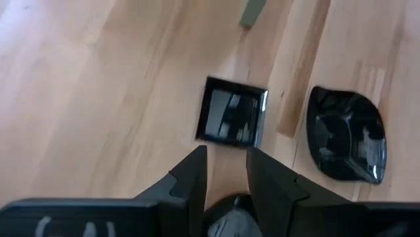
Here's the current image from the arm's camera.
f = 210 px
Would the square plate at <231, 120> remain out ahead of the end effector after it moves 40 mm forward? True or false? true
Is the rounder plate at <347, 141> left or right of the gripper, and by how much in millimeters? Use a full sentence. The left-right offset of the rounder plate at <347, 141> with respect to the end effector is 130 mm to the right.
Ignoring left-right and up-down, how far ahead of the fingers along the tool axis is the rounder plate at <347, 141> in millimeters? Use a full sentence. Along the tool axis, the rounder plate at <347, 141> sits beyond the tool tip by 101 mm.
